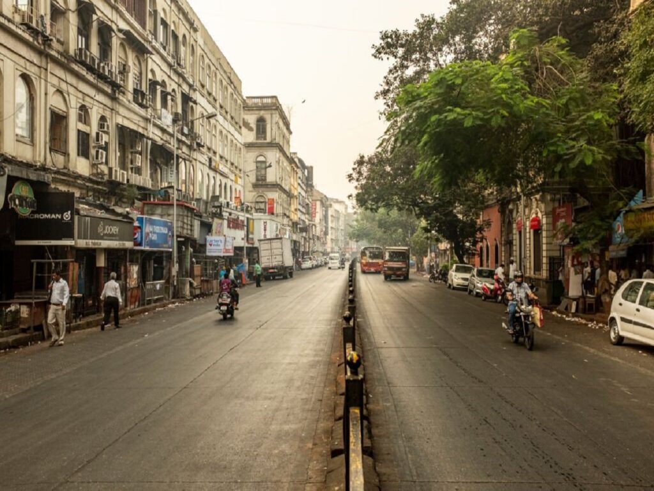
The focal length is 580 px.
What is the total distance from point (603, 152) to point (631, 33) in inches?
155

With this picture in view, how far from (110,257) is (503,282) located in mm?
17650

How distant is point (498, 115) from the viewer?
51.6ft

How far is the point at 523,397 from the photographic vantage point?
328 inches

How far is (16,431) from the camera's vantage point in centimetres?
686

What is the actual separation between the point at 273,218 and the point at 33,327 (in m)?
60.9

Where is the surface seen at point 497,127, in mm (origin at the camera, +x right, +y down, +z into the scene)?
(5174, -3568, 17578)

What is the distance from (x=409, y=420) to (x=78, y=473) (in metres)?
3.77

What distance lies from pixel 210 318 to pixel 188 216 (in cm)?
1368

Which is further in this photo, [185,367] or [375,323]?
[375,323]

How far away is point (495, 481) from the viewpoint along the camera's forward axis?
206 inches

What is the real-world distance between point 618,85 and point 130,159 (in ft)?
69.3

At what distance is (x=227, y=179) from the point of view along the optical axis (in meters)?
51.6

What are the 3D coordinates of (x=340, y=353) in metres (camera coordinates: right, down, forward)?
(0.28, 2.22, 11.95)

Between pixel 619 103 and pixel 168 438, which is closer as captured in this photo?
pixel 168 438

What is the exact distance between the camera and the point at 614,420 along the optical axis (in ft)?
23.4

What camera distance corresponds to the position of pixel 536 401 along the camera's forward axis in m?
8.06

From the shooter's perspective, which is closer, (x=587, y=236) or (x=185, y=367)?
(x=185, y=367)

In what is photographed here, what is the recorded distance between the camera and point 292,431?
6.75 m

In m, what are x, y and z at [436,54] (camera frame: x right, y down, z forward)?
(5.89, -10.25, 31.22)

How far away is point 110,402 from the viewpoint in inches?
323

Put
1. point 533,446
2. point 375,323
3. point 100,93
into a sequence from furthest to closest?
1. point 100,93
2. point 375,323
3. point 533,446

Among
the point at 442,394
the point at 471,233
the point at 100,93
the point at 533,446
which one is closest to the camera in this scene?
the point at 533,446
